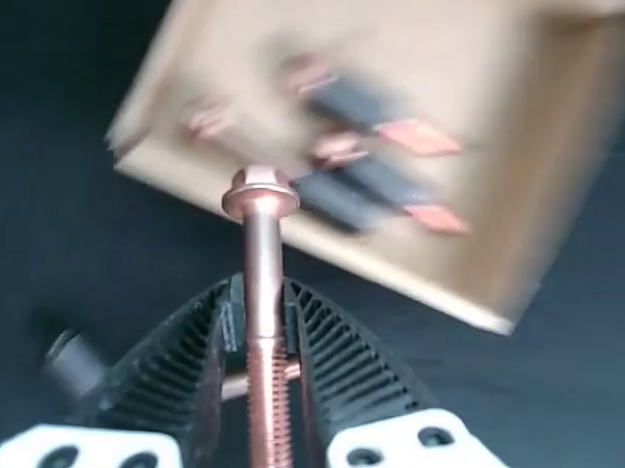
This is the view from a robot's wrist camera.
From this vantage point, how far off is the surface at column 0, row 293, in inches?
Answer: Depth: 6.6 in.
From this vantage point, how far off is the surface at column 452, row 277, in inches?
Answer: Depth: 8.2 in.
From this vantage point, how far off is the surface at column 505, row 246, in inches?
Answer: Depth: 8.0 in.
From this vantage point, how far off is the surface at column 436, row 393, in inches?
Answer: Depth: 8.4 in.
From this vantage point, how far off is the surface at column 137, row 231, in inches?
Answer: Depth: 6.9 in.
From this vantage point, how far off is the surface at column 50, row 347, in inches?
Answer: Depth: 6.9 in.
